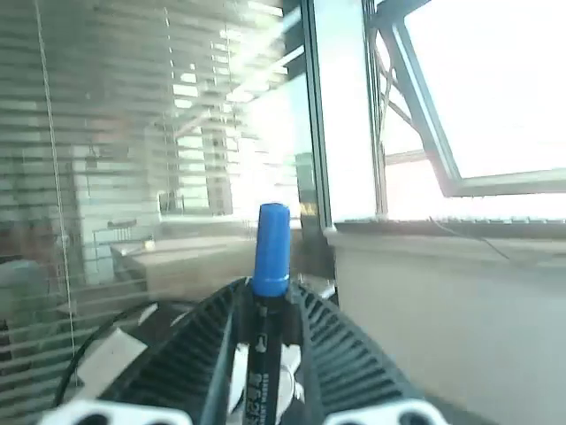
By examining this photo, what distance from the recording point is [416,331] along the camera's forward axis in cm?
71.1

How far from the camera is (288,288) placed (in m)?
0.121

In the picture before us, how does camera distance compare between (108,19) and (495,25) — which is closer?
(108,19)

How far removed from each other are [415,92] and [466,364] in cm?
67.9

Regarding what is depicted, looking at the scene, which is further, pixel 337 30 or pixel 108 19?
pixel 337 30

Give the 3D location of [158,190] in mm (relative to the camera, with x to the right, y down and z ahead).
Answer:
(-254, -42, 758)

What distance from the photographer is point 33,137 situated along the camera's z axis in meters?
0.647

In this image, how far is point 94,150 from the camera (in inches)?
27.45

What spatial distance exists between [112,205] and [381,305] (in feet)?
1.752

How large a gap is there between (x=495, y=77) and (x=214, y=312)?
3.120ft

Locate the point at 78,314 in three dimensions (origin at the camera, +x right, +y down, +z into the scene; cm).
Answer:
(-36.4, 17.3, 68.1)

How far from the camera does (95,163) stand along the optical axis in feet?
2.290

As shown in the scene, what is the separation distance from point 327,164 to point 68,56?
0.546 m

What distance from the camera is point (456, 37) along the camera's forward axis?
36.34 inches

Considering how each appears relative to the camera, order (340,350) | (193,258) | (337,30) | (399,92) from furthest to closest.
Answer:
(399,92) > (337,30) > (193,258) > (340,350)

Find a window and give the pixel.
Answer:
(478, 98)

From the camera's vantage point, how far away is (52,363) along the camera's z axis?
0.674 meters

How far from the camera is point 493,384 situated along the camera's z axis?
0.586 metres

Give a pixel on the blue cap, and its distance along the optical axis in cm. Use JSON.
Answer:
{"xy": [271, 249], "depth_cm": 12.0}
